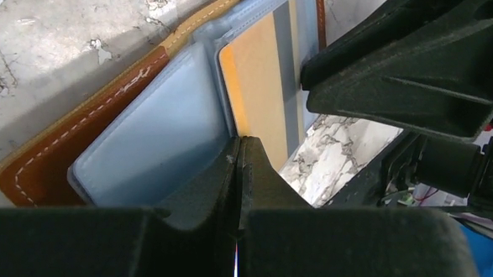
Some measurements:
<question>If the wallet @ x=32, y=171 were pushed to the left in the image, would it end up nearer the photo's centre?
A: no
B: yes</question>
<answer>A</answer>
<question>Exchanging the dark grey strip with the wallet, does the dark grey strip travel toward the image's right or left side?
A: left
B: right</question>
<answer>A</answer>
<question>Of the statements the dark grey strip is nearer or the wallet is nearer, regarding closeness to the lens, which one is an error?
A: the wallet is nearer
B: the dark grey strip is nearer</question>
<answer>B</answer>
